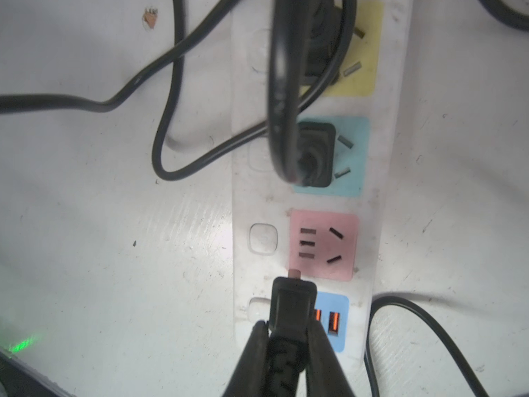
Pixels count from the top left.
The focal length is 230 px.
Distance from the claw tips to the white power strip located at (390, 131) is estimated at 9.4 cm.
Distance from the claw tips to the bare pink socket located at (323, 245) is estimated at 4.6 cm.
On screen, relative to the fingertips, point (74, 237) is higher.
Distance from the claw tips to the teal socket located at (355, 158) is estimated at 7.8 cm.
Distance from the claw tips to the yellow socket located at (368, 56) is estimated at 11.4 cm.
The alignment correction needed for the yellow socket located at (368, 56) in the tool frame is 3.8 cm right and 9.3 cm up.
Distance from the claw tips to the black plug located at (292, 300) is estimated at 1.2 cm.
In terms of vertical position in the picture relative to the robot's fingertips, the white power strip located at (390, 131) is further up.
